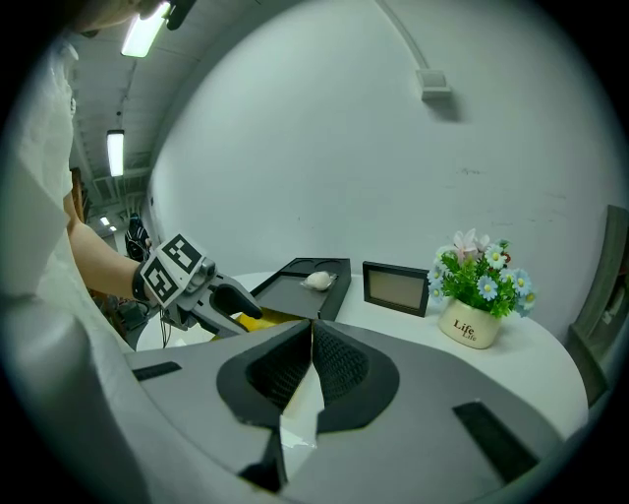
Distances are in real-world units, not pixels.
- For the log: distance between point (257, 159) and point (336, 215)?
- It's about 43.4 centimetres.
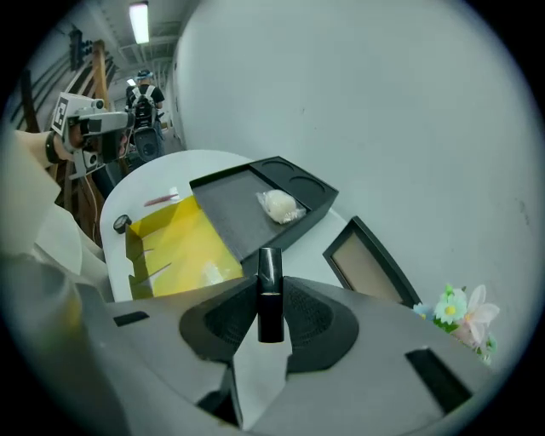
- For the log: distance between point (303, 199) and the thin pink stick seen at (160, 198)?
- It's about 37.4 centimetres.
